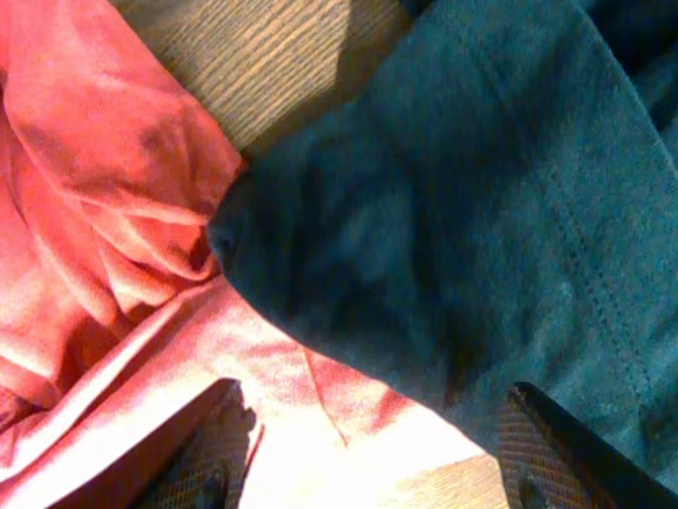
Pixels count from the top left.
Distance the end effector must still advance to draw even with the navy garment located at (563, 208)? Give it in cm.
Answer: Roughly 6.2 cm ahead of the tips.
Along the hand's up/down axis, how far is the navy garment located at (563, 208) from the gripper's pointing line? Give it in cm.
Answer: Just 1.2 cm up.
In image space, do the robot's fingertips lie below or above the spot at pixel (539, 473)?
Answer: The robot's fingertips appear above the spot at pixel (539, 473) in the picture.
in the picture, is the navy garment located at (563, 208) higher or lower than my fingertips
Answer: In the picture, the navy garment located at (563, 208) appears higher than the fingertips.
